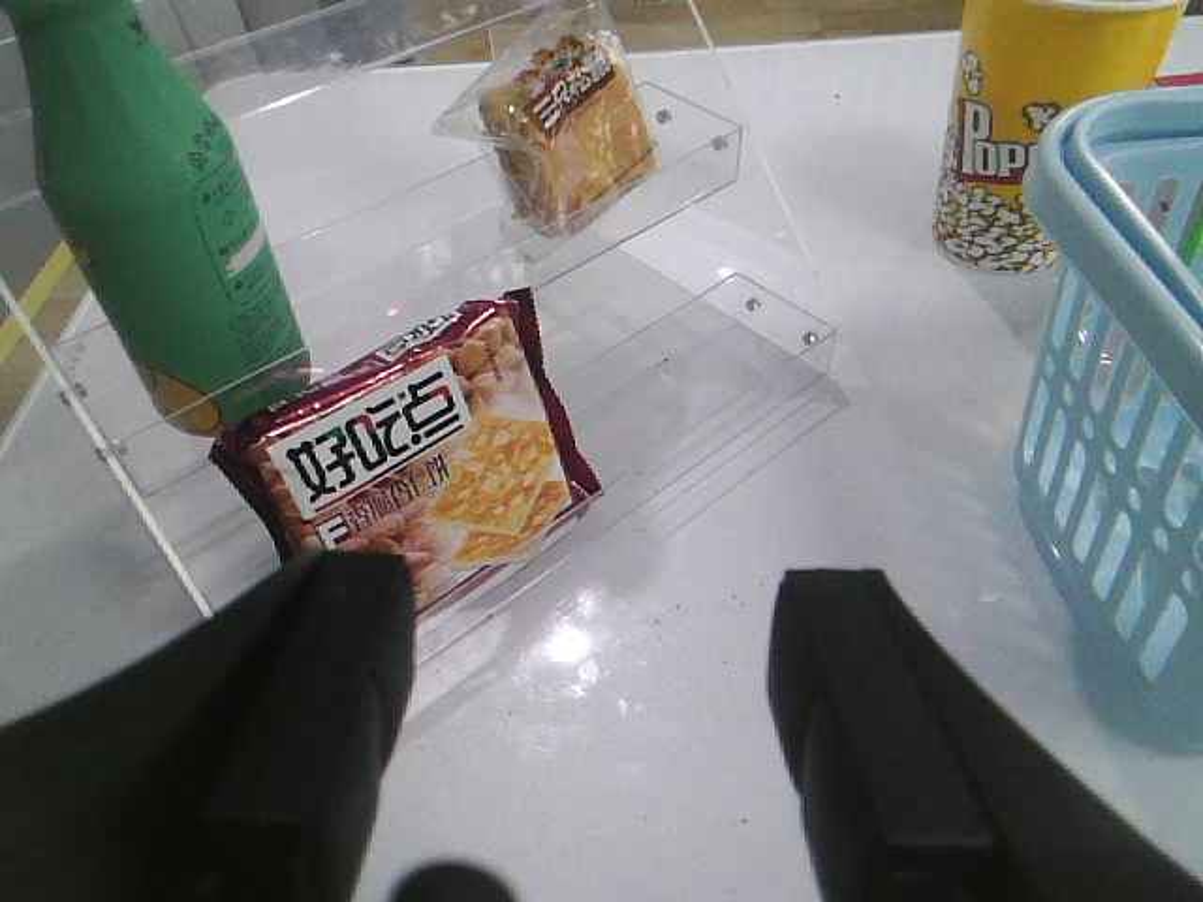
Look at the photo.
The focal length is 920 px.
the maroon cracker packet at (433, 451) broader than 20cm No
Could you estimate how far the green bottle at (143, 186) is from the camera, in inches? 12.1
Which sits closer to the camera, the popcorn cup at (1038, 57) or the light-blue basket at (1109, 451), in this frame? light-blue basket
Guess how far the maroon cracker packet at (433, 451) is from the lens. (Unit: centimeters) 38.5
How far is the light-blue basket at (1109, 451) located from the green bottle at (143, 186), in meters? 0.366
